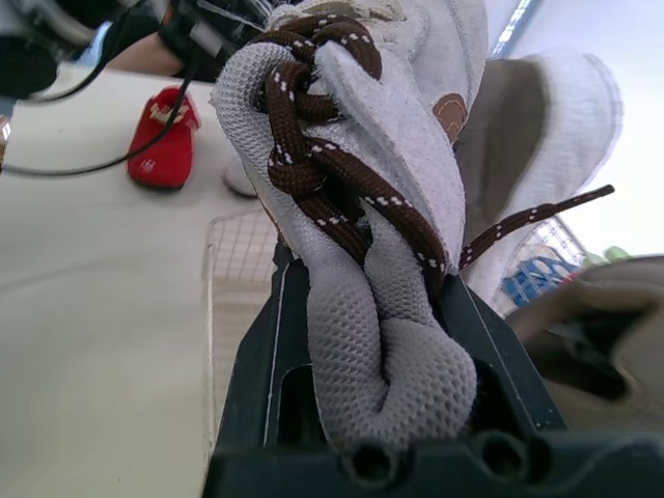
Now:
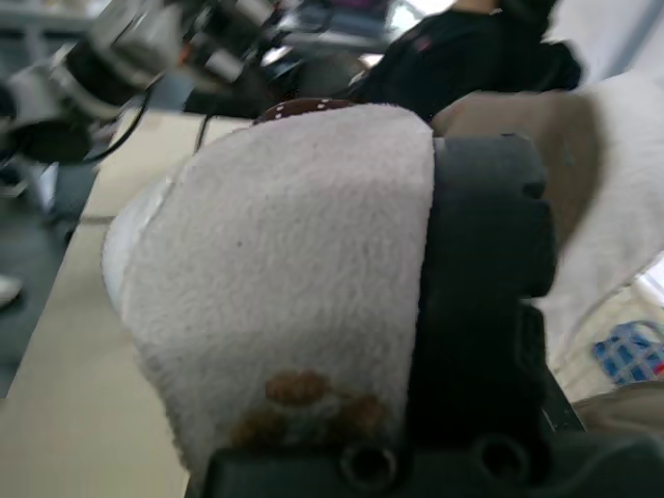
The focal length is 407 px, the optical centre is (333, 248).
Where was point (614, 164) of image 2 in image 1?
[554, 118]
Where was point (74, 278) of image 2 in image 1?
[11, 247]
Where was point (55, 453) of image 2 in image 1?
[37, 421]
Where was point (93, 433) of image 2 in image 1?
[74, 397]
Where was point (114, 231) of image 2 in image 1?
moved
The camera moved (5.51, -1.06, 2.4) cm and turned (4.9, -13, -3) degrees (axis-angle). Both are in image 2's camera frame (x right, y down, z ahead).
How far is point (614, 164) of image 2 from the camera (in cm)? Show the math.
Same point in image 1: (554, 118)
Lens distortion: small
Corrected for the turn = (554, 118) rotated by (-4.9, 13, 3) degrees = (692, 153)
Disparity in x = 692 - 614 = 78 px
Pixels from centre = 692 - 333 = 359 px
Depth = (focal length * move right - pixels from centre * move ahead) / disparity = (407 * 5.51 - 359 * 2.4) / 78 = (2242.57 - 861.6) / 78 = 1380.97 / 78 = 17.7 cm
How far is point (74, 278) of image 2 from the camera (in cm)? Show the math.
Same point in image 1: (11, 247)
Lens distortion: small
Corrected for the turn = (11, 247) rotated by (-4.9, 13, 3) degrees = (139, 267)
Disparity in x = 139 - 74 = 65 px
Pixels from centre = 139 - 333 = -194 px
Depth = (focal length * move right - pixels from centre * move ahead) / disparity = (407 * 5.51 - (-194) * 2.4) / 65 = (2242.57 - (-465.6)) / 65 = 2708.17 / 65 = 41.7 cm
